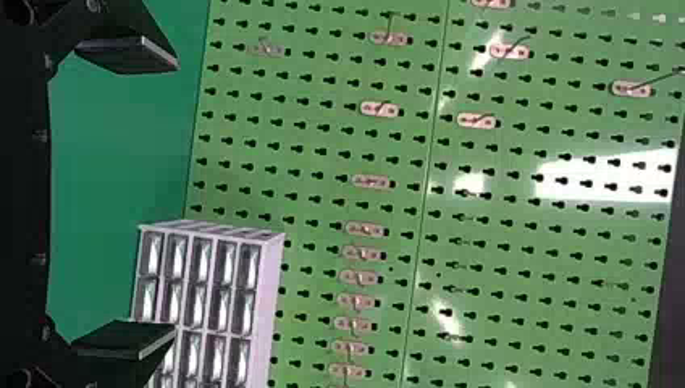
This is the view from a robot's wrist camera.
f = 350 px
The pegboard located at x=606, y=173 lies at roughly 0.708 m from the camera.
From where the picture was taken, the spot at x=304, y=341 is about 0.734 m away.
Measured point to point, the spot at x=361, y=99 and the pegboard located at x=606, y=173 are 0.527 m apart.
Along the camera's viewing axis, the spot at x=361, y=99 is 0.727 m out.
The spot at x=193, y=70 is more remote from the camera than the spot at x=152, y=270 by 0.126 m.
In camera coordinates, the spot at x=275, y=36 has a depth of 0.734 m.
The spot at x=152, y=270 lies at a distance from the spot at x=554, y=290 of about 0.771 m.
